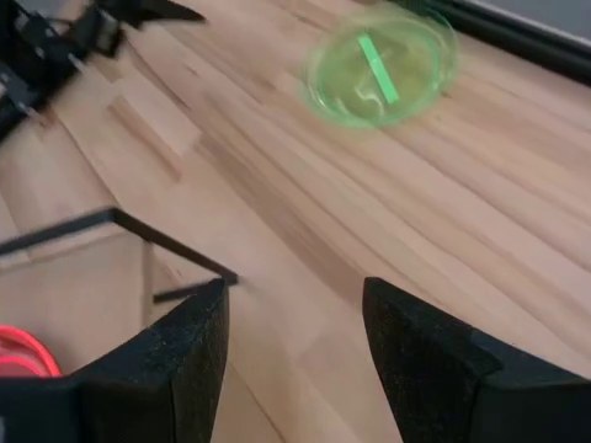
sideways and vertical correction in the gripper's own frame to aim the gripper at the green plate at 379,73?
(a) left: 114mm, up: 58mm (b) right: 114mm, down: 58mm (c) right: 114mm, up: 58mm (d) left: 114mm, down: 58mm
c
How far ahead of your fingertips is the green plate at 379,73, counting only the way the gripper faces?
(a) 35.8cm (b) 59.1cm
a
